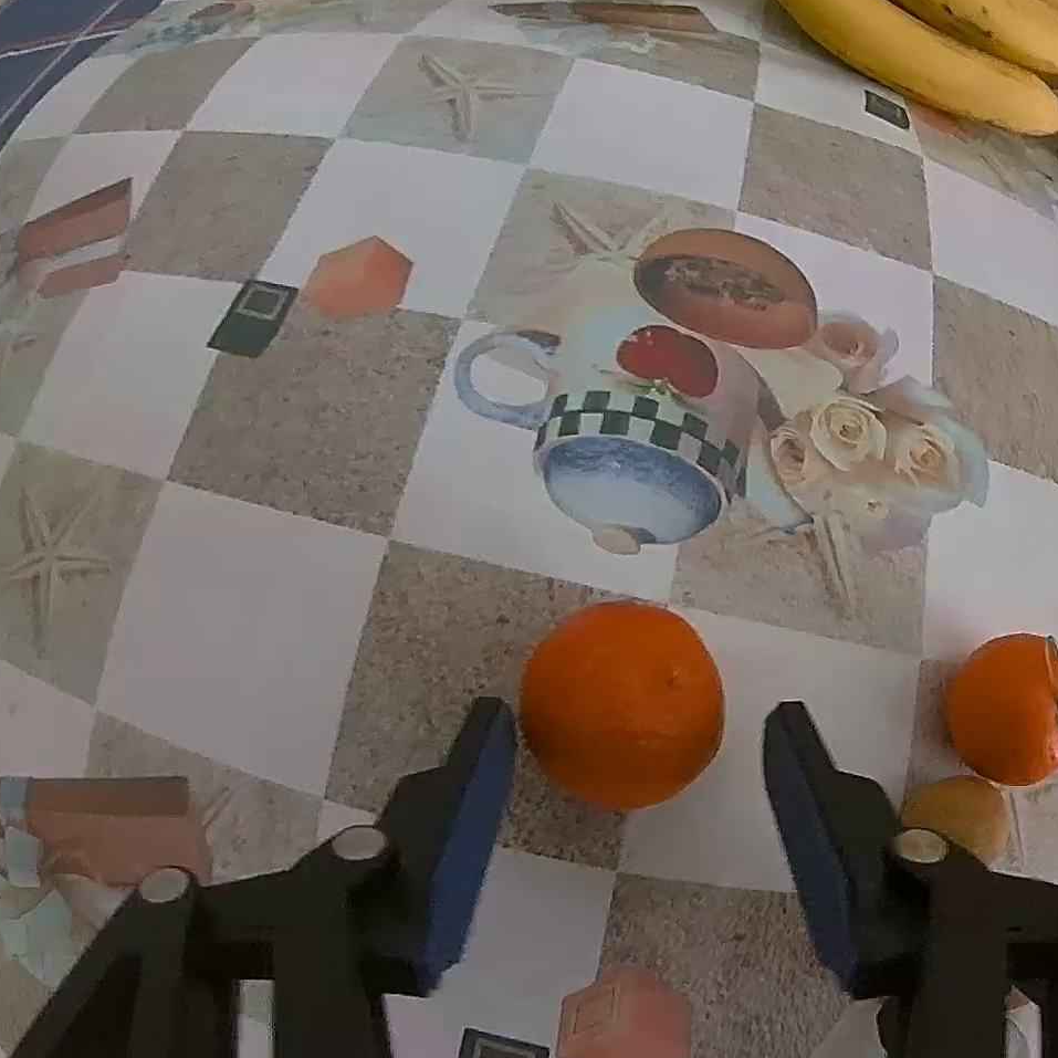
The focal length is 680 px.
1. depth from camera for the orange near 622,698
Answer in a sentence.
Measured from the camera, the orange near 622,698 is 11.4 cm away.
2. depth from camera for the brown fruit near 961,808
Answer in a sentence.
Measured from the camera, the brown fruit near 961,808 is 12.9 cm away.
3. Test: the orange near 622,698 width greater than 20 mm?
Yes.
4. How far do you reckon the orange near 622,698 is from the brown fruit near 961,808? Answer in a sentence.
From the orange near 622,698 to the brown fruit near 961,808 it is 8.2 cm.
